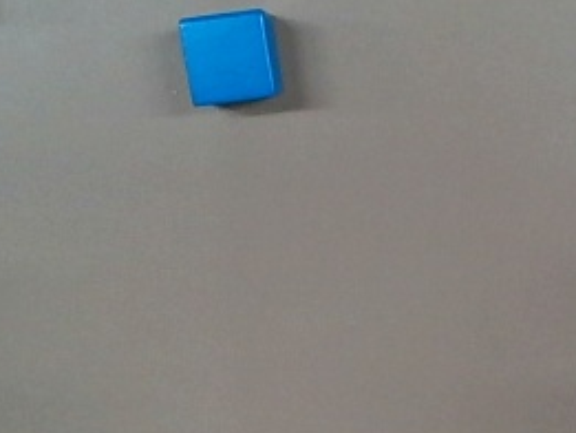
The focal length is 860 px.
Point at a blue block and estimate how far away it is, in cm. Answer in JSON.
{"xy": [228, 49], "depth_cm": 49.2}
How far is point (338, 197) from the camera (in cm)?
56.3
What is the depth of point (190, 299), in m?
0.582
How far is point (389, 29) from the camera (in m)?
0.533
